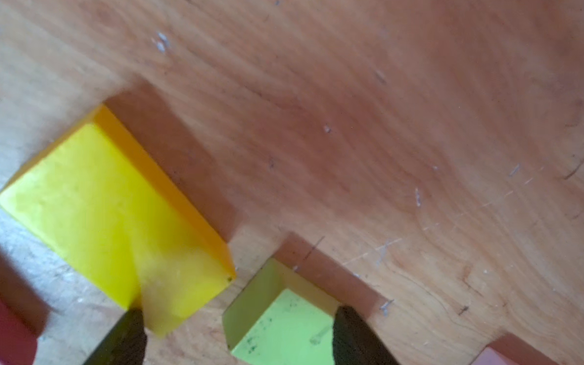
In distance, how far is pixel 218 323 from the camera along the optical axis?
129 millimetres

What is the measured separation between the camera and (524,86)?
141mm

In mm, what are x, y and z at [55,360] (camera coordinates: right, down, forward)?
(-79, 55, 106)

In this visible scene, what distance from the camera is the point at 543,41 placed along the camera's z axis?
136mm

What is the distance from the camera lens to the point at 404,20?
0.11 meters

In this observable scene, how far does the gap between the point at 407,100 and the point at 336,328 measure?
0.244 feet

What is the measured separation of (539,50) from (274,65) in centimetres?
10.7

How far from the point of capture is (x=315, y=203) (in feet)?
0.41

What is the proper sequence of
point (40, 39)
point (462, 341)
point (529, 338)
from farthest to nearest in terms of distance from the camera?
1. point (529, 338)
2. point (462, 341)
3. point (40, 39)

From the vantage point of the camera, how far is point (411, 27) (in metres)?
0.11

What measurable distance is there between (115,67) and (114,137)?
0.02 meters

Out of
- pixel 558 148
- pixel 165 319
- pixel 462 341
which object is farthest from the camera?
pixel 462 341

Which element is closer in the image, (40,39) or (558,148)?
(40,39)

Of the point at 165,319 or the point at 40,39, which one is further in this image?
the point at 165,319

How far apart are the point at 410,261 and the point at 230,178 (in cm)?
9.0

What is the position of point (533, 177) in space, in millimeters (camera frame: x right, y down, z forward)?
(104, -4, 163)

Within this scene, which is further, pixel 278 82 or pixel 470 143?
pixel 470 143

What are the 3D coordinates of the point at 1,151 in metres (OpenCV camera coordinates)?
(-0.077, -0.007, 0.077)

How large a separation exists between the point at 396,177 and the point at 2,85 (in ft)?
0.43

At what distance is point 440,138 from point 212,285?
0.10 meters

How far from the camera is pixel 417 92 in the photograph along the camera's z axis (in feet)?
0.40

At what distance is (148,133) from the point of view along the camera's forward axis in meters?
0.09

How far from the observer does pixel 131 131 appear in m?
0.09
